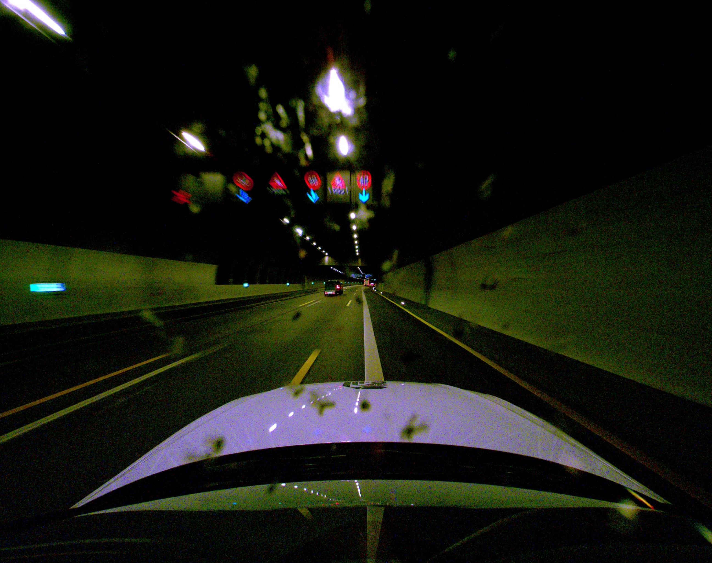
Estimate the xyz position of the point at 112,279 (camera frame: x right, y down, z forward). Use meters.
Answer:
(-12.59, -0.03, 13.50)

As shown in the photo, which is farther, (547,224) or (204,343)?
(204,343)

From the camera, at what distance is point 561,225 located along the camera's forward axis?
541 cm

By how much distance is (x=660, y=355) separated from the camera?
11.9ft

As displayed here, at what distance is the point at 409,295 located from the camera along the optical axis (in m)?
23.2

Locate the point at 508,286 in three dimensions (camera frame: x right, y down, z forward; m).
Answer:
(4.24, 0.20, 7.66)

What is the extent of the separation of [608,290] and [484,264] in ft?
15.2

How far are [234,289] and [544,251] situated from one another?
26217 millimetres

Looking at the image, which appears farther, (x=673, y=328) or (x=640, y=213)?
(x=640, y=213)

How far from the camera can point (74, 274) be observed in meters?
11.7

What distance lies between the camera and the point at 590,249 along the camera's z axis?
4.85 meters

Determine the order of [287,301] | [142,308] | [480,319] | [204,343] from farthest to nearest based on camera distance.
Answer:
1. [287,301]
2. [142,308]
3. [480,319]
4. [204,343]

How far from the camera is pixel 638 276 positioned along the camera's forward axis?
13.3 feet

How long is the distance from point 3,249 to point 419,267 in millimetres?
19272

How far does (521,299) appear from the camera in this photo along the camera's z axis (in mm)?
7034

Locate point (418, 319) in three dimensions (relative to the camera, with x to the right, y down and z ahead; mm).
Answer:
(2487, 1664, 11531)

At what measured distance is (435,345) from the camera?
21.5 feet

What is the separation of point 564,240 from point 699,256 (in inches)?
86.5

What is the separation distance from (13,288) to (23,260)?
1.06 m

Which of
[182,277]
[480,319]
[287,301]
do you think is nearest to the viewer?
[480,319]

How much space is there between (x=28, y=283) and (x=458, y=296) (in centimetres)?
1695

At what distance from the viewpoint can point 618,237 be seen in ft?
14.1

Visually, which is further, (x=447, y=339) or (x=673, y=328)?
(x=447, y=339)
